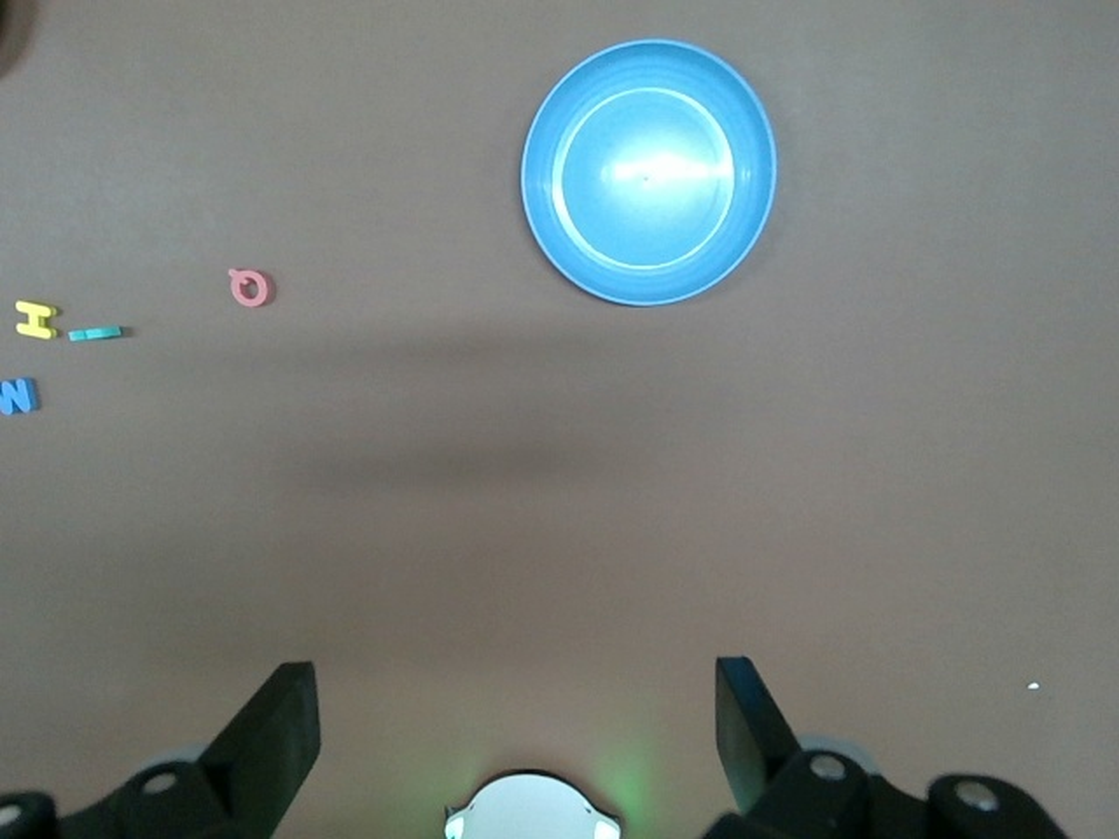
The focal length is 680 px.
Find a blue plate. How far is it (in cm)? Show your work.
Position in the image: (651, 152)
Endpoints: (648, 41), (648, 305)
Size in pixels = 305 − 41 = 264 px
Actual size ≈ 19.6 cm
Depth = focal length × actual size / size in pixels = 680 × 19.6 / 264 = 50.5 cm
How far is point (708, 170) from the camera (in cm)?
53.8
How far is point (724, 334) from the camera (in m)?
0.57
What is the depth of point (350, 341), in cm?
60.1
